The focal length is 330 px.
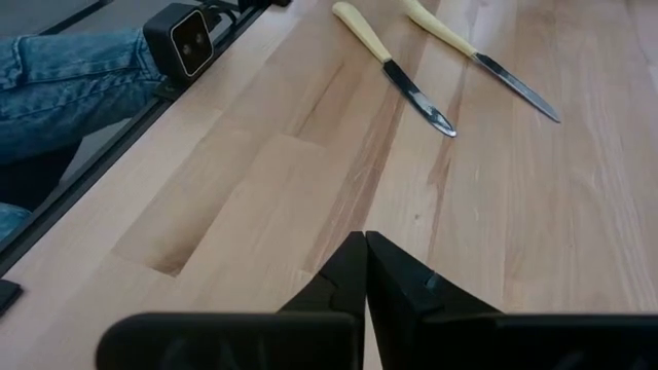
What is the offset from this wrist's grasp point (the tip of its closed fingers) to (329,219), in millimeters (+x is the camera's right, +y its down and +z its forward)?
(-11, 4, 111)

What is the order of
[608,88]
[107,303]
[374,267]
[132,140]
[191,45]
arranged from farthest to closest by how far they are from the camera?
[608,88]
[191,45]
[132,140]
[107,303]
[374,267]

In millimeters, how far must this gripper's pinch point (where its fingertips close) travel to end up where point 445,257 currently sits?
121

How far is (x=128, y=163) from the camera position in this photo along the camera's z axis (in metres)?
0.235

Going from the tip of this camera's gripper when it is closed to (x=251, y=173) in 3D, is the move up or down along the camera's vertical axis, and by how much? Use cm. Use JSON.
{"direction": "up", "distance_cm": 2.8}

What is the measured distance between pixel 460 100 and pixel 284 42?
0.181 metres

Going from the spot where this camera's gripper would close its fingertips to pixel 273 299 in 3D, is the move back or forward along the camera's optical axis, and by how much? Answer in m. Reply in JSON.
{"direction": "forward", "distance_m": 0.078}

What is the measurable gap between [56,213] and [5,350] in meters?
0.080

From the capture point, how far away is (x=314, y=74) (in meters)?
0.308

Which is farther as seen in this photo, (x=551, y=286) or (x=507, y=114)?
(x=507, y=114)

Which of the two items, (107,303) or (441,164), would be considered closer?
(107,303)

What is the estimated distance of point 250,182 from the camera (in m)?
0.232

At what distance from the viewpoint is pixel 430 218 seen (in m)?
0.225

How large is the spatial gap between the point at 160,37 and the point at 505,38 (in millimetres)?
350

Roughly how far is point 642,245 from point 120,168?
1.194ft

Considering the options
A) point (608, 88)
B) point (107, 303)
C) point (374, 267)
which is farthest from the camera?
point (608, 88)

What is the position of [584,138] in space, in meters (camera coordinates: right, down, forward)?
(0.218, -0.041, 0.282)

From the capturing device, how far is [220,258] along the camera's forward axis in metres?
0.199

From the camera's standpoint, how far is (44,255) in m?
0.193

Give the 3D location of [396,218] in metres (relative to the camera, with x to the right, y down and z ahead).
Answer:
(0.044, 0.022, 0.224)

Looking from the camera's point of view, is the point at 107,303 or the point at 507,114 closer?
the point at 107,303

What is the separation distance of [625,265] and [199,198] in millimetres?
283

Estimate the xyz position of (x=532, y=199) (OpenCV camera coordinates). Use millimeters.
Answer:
(147, 10, 240)

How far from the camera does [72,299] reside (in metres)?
0.180

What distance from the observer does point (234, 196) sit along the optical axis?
0.225 meters

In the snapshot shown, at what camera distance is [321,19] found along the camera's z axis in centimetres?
36.7

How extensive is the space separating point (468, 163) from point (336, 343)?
0.248 m
